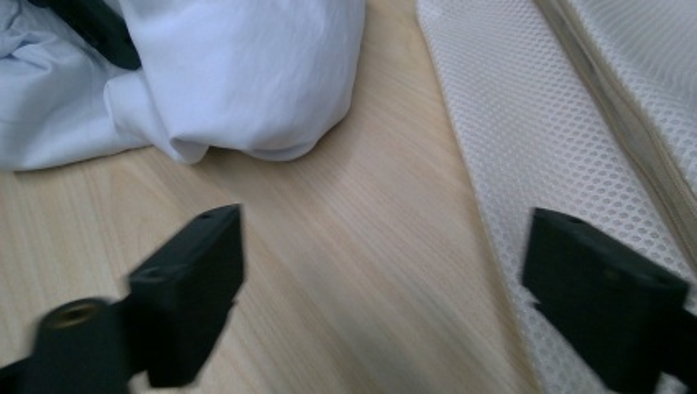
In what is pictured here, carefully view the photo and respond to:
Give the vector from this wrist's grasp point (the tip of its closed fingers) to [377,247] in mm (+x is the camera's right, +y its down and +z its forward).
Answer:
(3, 12, 34)

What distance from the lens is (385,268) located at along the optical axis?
0.461 ft

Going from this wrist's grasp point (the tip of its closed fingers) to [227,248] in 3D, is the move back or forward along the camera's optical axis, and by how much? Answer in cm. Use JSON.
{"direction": "back", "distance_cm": 3.0}

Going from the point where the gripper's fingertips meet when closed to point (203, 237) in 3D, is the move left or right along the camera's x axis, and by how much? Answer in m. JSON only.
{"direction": "left", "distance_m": 0.039}

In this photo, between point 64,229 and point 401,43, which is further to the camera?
point 401,43

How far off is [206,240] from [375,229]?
8.6 cm

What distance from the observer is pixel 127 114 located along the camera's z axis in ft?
0.553

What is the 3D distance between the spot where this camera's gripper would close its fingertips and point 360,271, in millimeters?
36

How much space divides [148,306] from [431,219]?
0.114 m

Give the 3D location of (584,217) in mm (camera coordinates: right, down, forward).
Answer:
(91, 7, 136)

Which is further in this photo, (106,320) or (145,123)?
(145,123)

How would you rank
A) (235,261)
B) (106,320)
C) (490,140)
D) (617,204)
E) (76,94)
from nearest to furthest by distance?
1. (106,320)
2. (235,261)
3. (617,204)
4. (490,140)
5. (76,94)

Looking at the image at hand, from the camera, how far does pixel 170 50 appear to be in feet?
0.466

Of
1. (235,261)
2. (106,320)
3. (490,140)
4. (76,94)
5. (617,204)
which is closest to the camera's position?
(106,320)

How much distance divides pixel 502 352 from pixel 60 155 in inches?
8.62

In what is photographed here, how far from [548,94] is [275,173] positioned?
135mm

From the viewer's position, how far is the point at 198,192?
16.7 cm

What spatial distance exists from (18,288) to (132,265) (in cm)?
4.8

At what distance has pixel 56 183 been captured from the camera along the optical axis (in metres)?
0.178

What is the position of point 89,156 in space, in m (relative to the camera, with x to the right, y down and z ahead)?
(-0.132, -0.021, 0.182)

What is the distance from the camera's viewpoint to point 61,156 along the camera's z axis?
178mm

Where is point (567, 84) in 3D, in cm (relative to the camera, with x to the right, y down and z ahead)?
(10.5, -5.4, 16.8)

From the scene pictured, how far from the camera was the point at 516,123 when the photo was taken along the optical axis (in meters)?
0.164

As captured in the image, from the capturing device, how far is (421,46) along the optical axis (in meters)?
0.210

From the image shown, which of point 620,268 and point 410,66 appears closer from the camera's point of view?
point 620,268

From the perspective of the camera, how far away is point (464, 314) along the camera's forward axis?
5.09 inches
